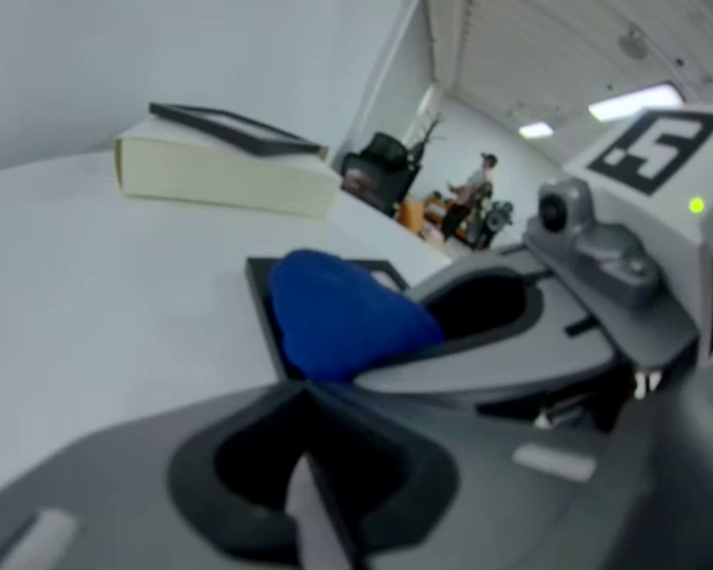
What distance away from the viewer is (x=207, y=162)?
0.18 metres

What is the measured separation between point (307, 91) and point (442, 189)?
3861mm

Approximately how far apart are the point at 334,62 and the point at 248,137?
2.974ft

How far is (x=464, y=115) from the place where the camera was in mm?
3602

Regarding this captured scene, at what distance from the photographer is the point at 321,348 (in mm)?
106

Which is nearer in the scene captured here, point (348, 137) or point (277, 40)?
point (277, 40)

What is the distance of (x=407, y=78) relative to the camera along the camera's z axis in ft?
7.01

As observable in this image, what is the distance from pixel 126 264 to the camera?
0.12 metres

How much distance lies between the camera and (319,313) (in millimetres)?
106

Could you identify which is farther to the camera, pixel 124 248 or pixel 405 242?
pixel 405 242

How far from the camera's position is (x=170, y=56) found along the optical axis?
245 millimetres

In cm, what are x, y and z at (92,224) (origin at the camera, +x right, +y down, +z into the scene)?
(-20.9, -4.6, 11.7)

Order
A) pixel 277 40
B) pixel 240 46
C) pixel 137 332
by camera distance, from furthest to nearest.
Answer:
pixel 277 40 → pixel 240 46 → pixel 137 332

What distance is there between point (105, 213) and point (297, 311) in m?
0.20

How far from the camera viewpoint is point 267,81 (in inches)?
20.48

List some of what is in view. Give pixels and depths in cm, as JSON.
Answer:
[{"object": "cloth", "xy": [340, 310], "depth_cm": 10.4}]

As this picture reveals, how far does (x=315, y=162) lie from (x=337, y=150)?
118.7 cm

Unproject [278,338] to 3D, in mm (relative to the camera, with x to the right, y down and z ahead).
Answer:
(-42, 31, 128)
